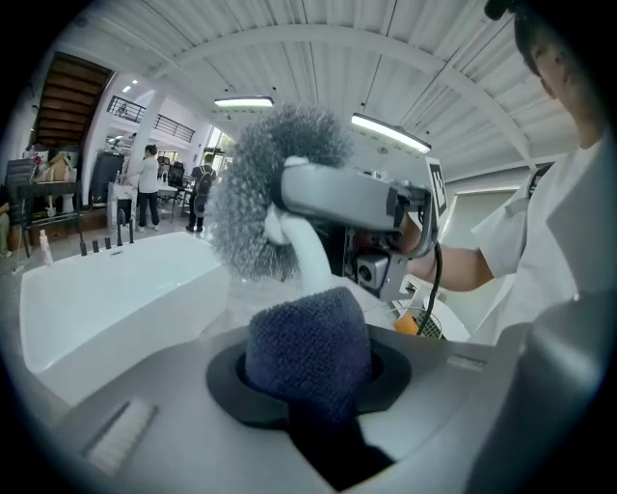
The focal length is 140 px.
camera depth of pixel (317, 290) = 64 millimeters
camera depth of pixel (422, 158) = 96 millimeters
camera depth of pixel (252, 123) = 79 millimeters
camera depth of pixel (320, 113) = 81 millimeters
